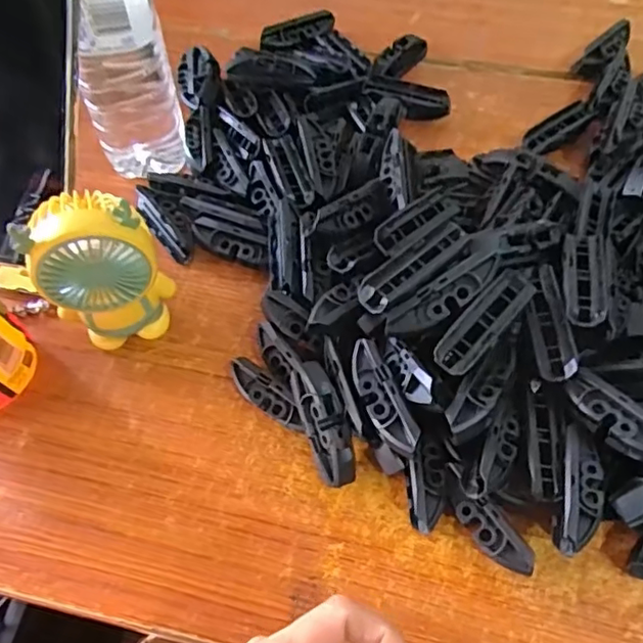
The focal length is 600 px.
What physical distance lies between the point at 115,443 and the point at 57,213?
0.445 ft

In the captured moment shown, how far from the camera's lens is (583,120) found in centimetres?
49.8

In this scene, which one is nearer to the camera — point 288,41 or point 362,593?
point 362,593

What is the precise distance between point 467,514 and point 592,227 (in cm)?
20.3

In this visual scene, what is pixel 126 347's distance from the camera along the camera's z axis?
40.2 cm

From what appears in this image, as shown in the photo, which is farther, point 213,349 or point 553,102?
point 553,102

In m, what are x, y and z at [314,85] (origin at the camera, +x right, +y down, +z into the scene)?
(-0.006, -0.189, 0.520)

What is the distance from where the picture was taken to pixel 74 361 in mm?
393

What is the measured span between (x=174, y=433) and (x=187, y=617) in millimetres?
110

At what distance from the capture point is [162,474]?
347 mm

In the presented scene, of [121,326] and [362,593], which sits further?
[121,326]

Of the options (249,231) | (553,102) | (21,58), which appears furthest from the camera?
(553,102)

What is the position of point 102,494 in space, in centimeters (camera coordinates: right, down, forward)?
(-12.9, 10.3, 34.1)

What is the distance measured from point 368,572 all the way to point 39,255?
243mm

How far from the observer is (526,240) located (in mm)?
358

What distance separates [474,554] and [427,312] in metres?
0.137

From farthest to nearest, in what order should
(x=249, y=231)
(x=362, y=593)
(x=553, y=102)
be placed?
(x=553, y=102) → (x=249, y=231) → (x=362, y=593)

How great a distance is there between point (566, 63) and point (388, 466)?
16.63 inches

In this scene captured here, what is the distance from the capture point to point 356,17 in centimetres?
61.5

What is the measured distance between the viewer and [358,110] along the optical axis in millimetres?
513

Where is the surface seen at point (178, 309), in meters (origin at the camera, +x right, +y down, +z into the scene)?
(-0.099, -0.006, 0.416)

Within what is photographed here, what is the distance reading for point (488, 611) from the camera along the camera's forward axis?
0.299 metres

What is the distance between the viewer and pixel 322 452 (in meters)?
0.335
